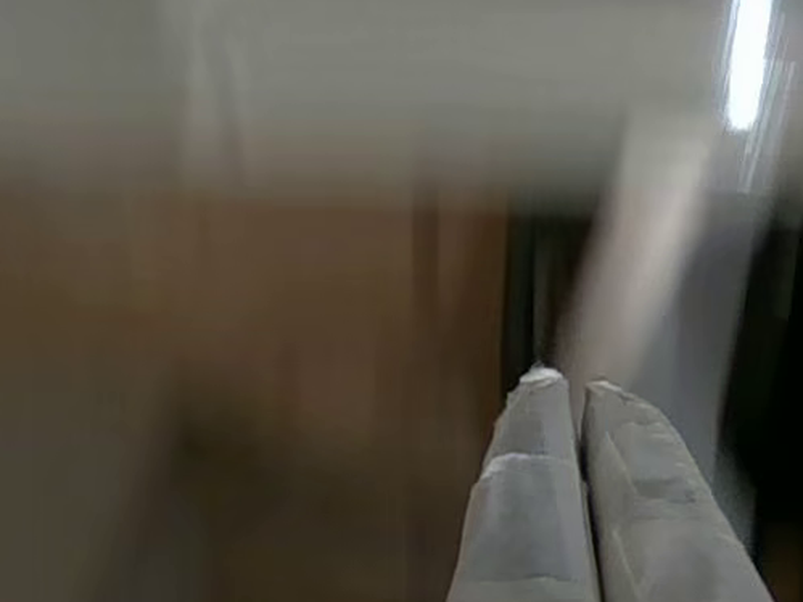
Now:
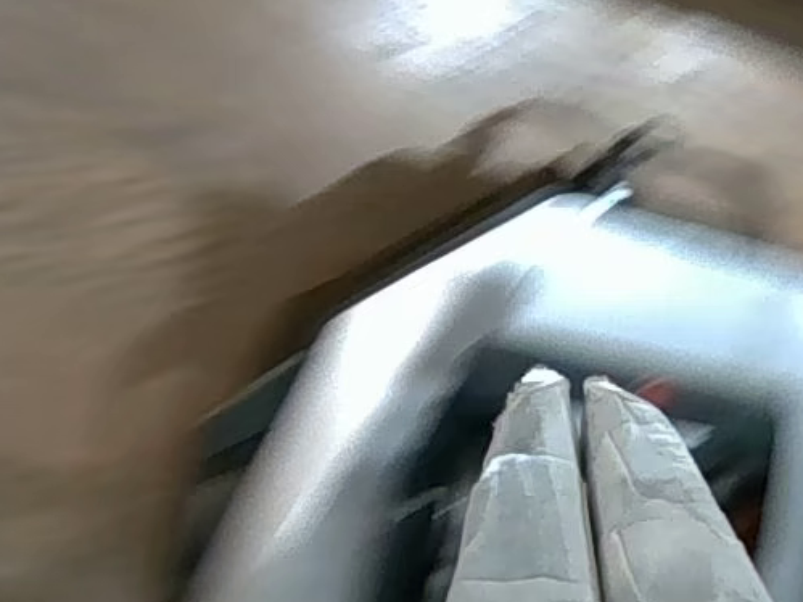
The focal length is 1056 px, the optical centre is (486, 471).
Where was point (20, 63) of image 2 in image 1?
out of view
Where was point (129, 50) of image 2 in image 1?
out of view
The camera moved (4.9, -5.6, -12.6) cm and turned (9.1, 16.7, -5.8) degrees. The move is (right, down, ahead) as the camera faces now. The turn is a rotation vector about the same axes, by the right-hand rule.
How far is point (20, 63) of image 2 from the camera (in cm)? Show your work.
In image 1: out of view, so can't triangulate
Depth ≈ 80.2 cm
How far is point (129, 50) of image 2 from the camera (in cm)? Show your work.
In image 1: out of view, so can't triangulate
Depth ≈ 81.8 cm
